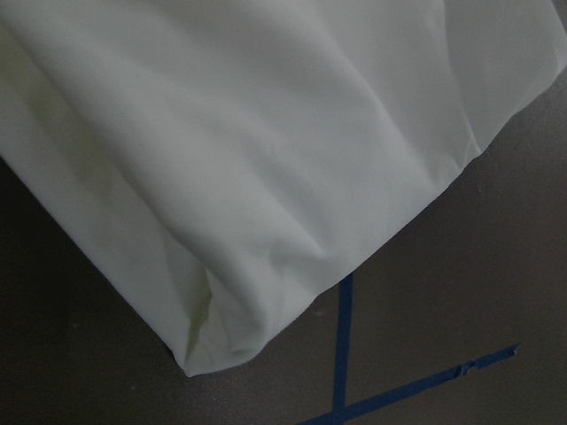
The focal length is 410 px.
[request] Determine the distance from the spot at <88, 312> to the spot at <524, 236>. (Unit: cm)
[reply] 34.9 cm
[request] Distance from the spot at <527, 173> to the spot at <104, 314>? (Unit: cm)
[reply] 34.6 cm
[request] Estimate the camera's range to the spot at <524, 236>. (Unit: cm)
[reply] 36.1 cm
[request] What depth would a depth sensor at the camera report for the spot at <79, 197>? (Unit: cm)
[reply] 16.3 cm
[request] Distance from the spot at <79, 197> to the spot at <429, 157>? (Unit: cm)
[reply] 21.0 cm
[request] How far off is the spot at <527, 173> from whoever took this picture? (Unit: cm)
[reply] 35.3 cm
[request] Depth-wise, the spot at <88, 312> or the spot at <380, 379>: which comes first?
[reply] the spot at <88, 312>
